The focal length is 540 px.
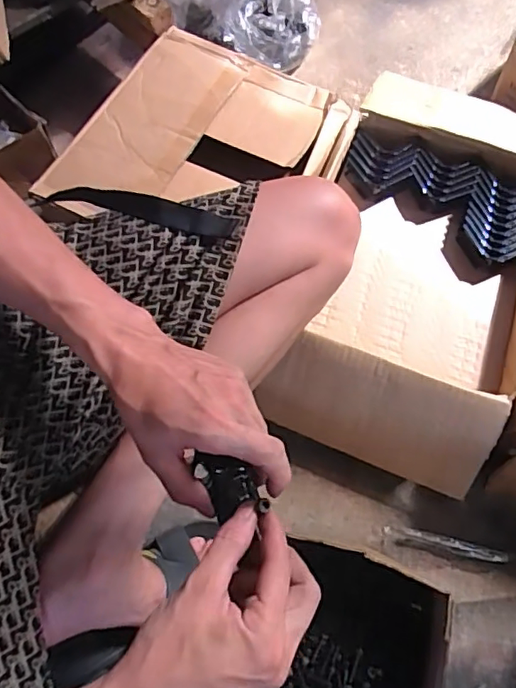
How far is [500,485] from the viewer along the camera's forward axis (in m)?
0.635

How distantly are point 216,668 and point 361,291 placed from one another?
1.410 ft

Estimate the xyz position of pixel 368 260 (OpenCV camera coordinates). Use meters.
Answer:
(0.139, -0.106, 0.657)

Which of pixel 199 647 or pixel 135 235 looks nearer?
pixel 199 647

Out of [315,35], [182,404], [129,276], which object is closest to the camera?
[182,404]

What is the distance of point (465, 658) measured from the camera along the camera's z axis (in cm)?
60.7

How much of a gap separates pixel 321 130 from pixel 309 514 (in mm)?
475

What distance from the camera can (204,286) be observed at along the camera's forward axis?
0.483m

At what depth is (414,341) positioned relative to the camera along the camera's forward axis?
2.071ft

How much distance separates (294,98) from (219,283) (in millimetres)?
350

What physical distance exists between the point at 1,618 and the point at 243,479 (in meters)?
0.220

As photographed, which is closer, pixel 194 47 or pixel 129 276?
pixel 129 276

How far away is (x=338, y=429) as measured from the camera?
0.627m

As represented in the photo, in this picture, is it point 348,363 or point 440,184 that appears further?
point 440,184

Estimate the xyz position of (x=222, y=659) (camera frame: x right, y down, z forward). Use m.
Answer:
(-0.017, 0.168, 0.323)

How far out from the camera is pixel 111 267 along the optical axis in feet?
1.584

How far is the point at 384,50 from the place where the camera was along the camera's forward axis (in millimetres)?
857

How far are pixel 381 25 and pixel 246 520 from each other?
2.877 feet

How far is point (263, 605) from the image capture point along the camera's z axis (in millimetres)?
342

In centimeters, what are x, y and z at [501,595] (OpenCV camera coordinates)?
(27.4, 27.6, 62.3)

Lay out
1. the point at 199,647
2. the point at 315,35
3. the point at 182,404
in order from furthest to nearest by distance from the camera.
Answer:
the point at 315,35
the point at 182,404
the point at 199,647

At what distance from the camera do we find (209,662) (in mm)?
322

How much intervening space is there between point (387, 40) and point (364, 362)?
2.071 ft
